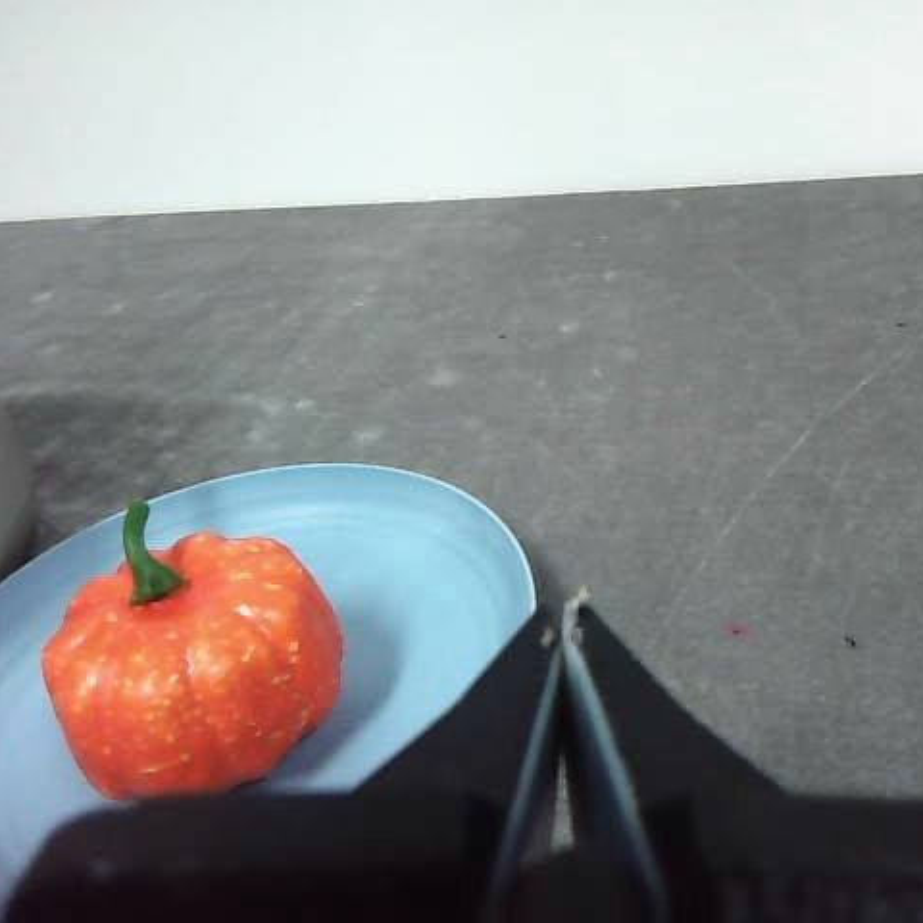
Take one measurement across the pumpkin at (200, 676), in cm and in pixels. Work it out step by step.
Actual span ≈ 5.7 cm
Edges: (166, 596), (246, 781)
Span in the image = √((246 - 166)² + (781 - 596)²) = 202 px
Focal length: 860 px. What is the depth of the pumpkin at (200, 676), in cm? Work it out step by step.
Depth = focal length × actual span / span in the image = 860 × 5.7 / 202 = 24.3 cm
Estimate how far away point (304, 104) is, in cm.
73.6
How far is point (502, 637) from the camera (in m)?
0.291
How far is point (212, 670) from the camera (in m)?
0.231
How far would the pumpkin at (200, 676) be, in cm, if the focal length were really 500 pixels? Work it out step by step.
Depth = focal length × actual span / span in the image = 500 × 5.7 / 202 = 14.1 cm
